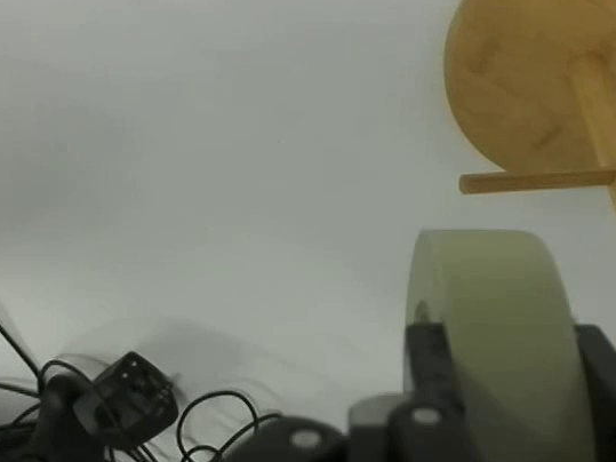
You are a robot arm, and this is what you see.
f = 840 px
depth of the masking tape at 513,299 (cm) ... 16.1
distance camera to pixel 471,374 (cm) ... 15.0
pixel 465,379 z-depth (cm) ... 15.0
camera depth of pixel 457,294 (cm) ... 16.1
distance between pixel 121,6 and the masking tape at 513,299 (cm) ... 38.7
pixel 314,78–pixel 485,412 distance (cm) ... 38.1
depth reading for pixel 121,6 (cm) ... 49.1
